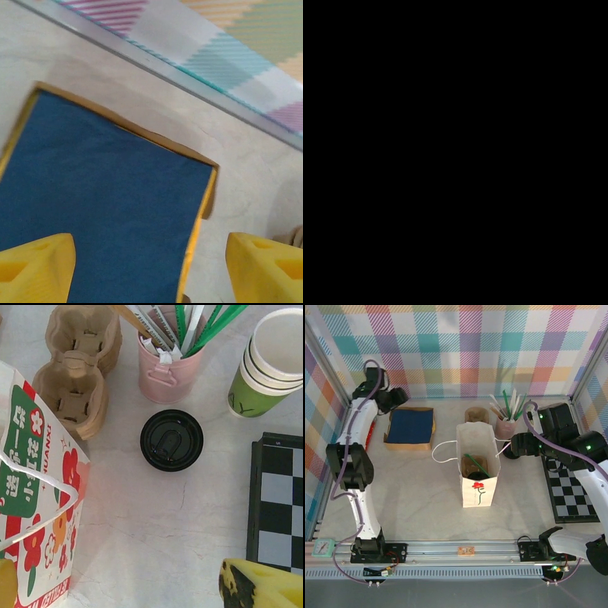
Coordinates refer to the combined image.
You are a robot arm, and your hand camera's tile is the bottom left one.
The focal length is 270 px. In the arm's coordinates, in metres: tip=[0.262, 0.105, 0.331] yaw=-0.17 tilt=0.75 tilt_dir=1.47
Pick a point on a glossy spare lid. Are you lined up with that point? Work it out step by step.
Glossy spare lid: at (171, 440)
Spot straight below the gripper: (130, 557)
Offset right in the image ≈ 0.066 m
Offset up in the image ≈ 0.168 m
Image right, in the arm's axes = (cos(yaw), sin(yaw)) = (cos(-0.17), sin(-0.17)) = (0.986, -0.169)
Image up, in the arm's axes = (-sin(yaw), cos(yaw)) = (0.169, 0.986)
Move = offset right × image right + offset up × image up = 0.066 × (0.986, -0.169) + 0.168 × (0.169, 0.986) = (0.093, 0.154) m
Goal = tip + move = (0.262, 0.105) + (0.093, 0.154) = (0.355, 0.259) m
Distance to move = √(0.093² + 0.154²) = 0.180 m
Lined up (within 0.02 m)? 0.180 ≥ 0.02, so no
